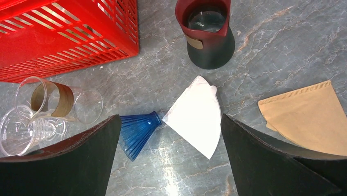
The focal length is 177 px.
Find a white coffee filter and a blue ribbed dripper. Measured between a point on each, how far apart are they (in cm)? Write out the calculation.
White coffee filter: pixel (196, 116), depth ≈ 33.1 cm
Blue ribbed dripper: pixel (137, 131), depth ≈ 31.3 cm
Offset in the image plane ≈ 11.0 cm
Depth offset = 33.1 − 31.3 = 1.8 cm
Total distance = √(offset in the image plane² + depth offset²) = √(11.0² + 1.8²) = 11.1 cm
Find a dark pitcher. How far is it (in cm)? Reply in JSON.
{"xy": [209, 34], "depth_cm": 22.7}
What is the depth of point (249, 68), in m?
0.32
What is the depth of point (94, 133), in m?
0.10
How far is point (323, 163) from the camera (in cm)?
4.9
